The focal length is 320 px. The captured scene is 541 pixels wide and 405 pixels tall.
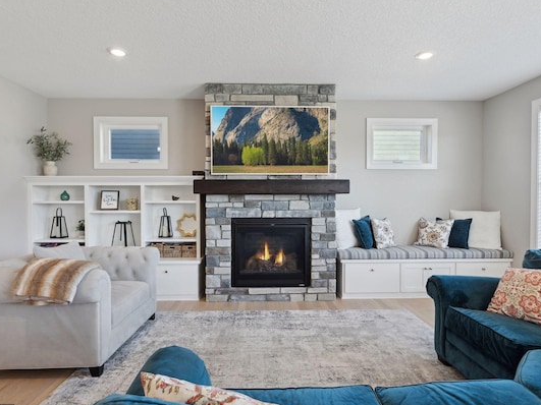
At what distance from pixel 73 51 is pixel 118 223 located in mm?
2126

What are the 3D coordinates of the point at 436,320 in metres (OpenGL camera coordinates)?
(1.23, -0.87, -2.36)

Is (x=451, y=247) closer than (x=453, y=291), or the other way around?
(x=453, y=291)

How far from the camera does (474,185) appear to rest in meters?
4.53

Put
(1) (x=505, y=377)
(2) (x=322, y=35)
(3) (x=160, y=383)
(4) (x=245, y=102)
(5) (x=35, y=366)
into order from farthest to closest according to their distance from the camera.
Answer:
(4) (x=245, y=102)
(2) (x=322, y=35)
(5) (x=35, y=366)
(1) (x=505, y=377)
(3) (x=160, y=383)

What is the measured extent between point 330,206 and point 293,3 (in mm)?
2273

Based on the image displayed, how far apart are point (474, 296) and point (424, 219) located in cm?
232

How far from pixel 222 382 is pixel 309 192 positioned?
2.28m

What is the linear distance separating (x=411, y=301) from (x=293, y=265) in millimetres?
1459

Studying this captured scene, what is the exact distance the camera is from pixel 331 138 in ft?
12.8

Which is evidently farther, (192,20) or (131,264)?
(131,264)

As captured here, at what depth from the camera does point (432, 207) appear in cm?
451

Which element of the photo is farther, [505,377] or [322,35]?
[322,35]

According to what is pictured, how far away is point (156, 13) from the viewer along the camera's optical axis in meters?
2.34

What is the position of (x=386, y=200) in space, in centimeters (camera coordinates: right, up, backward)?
(164, 2, -449)

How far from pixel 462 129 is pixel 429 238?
163cm

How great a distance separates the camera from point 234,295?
12.6ft

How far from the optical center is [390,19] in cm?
241

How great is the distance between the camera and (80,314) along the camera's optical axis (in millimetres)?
2113

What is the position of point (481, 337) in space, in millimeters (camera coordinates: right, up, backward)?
(1256, -804, -1893)

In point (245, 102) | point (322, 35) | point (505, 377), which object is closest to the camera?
point (505, 377)

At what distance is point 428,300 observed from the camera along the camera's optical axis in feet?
12.6

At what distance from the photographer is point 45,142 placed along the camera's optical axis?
4.08m
